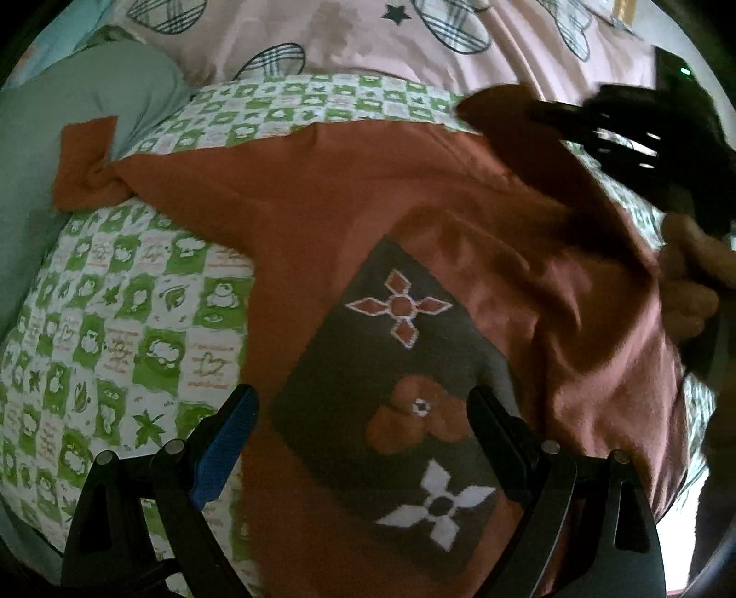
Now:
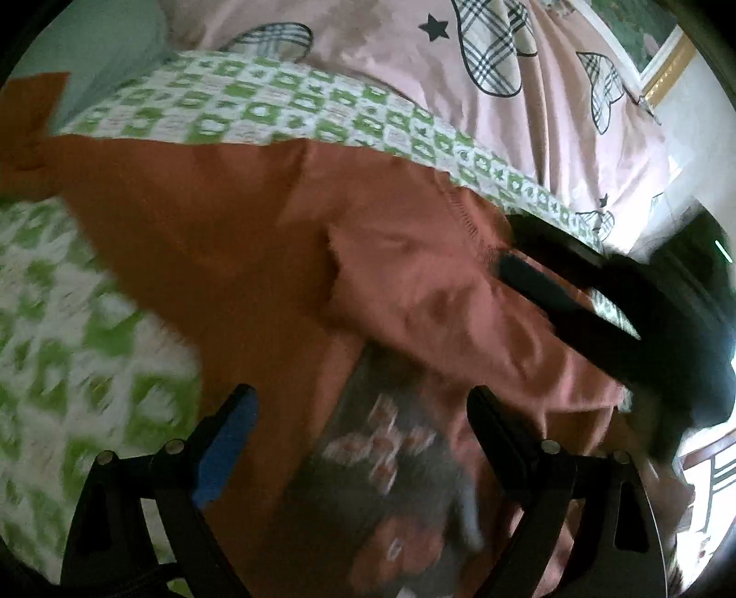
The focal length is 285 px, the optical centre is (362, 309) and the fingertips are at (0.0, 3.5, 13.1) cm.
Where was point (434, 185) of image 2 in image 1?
[431, 135]
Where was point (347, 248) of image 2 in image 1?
[368, 192]
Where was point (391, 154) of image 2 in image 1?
[391, 120]
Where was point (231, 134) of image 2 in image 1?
[260, 133]
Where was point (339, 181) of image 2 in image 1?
[349, 146]
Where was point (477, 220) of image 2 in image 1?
[477, 154]
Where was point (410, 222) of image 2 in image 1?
[416, 165]
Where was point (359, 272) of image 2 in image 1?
[380, 210]
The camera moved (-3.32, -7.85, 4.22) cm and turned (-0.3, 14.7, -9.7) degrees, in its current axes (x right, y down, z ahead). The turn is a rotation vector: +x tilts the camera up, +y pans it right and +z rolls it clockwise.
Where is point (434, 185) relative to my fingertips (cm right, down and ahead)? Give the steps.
Match in image 1: (431, 135)
Lens distortion: too large to triangulate
Depth ≈ 27.5 cm
Right of the camera ≈ 7.7 cm
Down from the camera ≈ -13.1 cm
From the fingertips = (right, down, depth) - fingertips = (7.7, -13.1, 27.5) - (0.0, 3.5, 13.1) = (7.7, -16.6, 14.4) cm
Between the fingers? no
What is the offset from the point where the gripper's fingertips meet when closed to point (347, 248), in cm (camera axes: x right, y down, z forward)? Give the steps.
Match in image 1: (368, 192)
Lens distortion: too large to triangulate
Depth ≈ 18.9 cm
Right of the camera = (x - centre x) * depth / focal length = (347 - 362) * 18.9 / 285 = -1.0 cm
Down from the camera = (y - centre y) * depth / focal length = (248 - 309) * 18.9 / 285 = -4.0 cm
From the fingertips = (right, down, depth) - fingertips = (-1.0, -4.0, 18.9) - (0.0, 3.5, 13.1) = (-1.0, -7.5, 5.8) cm
Between the fingers? no
